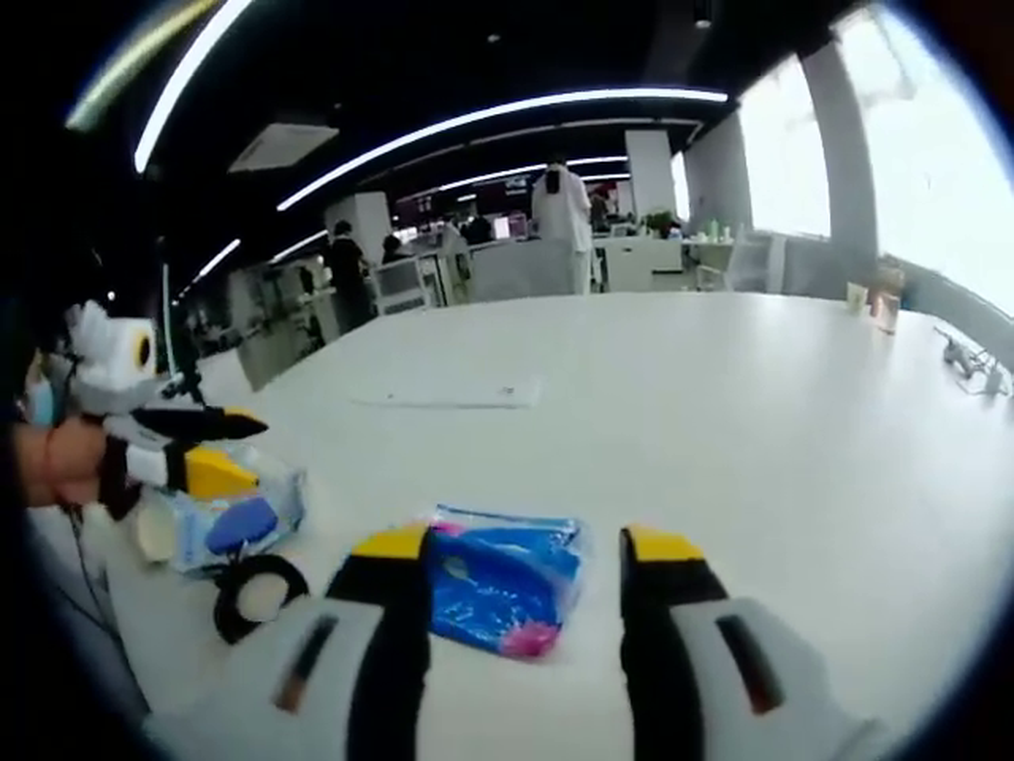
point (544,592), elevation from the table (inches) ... 0.7
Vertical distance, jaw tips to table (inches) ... 4.0
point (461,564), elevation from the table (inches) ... 0.7
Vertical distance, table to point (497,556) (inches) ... 1.1
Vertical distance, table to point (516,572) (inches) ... 0.9
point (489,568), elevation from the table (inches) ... 0.7
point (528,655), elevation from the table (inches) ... 0.0
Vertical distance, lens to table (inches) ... 8.3
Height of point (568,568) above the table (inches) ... 1.3
